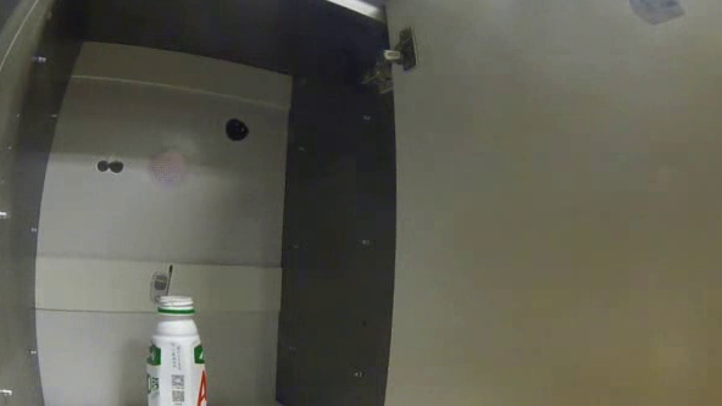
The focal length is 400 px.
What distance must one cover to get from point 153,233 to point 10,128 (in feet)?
0.950

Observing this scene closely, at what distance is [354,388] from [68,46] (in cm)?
59.1

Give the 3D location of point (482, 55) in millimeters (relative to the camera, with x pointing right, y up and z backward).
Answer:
(106, 144, -301)

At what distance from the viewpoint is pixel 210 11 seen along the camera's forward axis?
0.411 m

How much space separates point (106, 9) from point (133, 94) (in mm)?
164

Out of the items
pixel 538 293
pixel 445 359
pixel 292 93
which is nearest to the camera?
pixel 538 293

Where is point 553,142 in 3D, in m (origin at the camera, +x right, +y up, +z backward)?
(0.133, 0.052, -0.245)

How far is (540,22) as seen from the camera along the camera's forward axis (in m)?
0.254

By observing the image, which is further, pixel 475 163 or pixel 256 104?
pixel 256 104

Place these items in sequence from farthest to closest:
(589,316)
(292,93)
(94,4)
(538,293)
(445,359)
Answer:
(292,93)
(94,4)
(445,359)
(538,293)
(589,316)

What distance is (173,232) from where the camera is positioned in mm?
492

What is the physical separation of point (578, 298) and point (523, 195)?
87mm

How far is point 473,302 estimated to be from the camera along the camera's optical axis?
278 millimetres

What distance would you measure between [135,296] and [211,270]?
117 millimetres

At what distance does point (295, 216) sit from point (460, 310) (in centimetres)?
32.7

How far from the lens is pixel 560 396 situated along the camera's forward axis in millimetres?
202

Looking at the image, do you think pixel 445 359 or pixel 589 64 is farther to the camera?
pixel 445 359

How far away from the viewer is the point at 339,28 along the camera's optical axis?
0.451 metres

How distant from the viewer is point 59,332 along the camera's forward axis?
36.3 centimetres

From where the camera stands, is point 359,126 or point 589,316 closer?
point 589,316

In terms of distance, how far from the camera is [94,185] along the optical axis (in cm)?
43.5

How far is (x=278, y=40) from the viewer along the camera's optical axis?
0.505 metres

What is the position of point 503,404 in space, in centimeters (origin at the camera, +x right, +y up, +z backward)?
(10.9, -15.6, -23.3)
